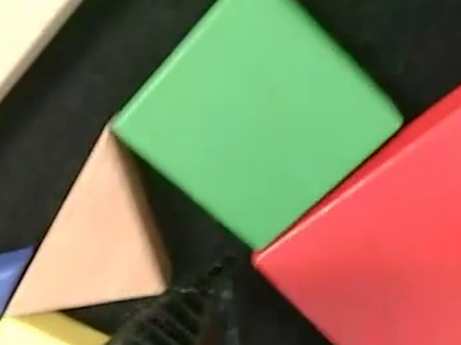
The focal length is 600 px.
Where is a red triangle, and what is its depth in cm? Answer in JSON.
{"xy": [436, 214], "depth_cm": 11.5}
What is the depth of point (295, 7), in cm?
9.7
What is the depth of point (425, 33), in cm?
10.8
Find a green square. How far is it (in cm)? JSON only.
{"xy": [258, 107], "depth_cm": 10.4}
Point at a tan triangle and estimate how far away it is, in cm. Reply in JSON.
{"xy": [93, 233], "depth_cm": 11.5}
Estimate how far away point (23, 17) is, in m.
0.097
